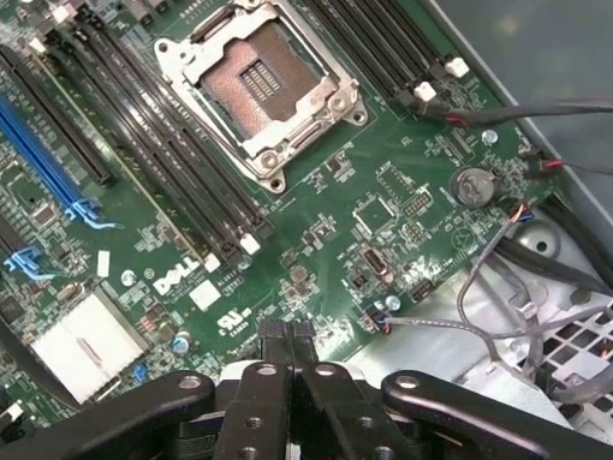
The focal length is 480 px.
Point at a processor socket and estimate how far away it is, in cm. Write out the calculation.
Location: (256, 76)
Opposite edges: (206, 18), (310, 142)
Span in pixels = sqrt((310 - 206)^2 + (142 - 18)^2) = 162 px
Physical span: about 8.4 cm
Depth = focal length * physical span / span in pixels = 480 * 8.4 / 162 = 24.9 cm
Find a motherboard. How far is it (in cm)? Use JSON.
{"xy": [158, 144], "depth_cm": 25.1}
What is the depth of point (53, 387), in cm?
25.0
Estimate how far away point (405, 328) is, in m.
0.26
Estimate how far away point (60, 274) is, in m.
0.25
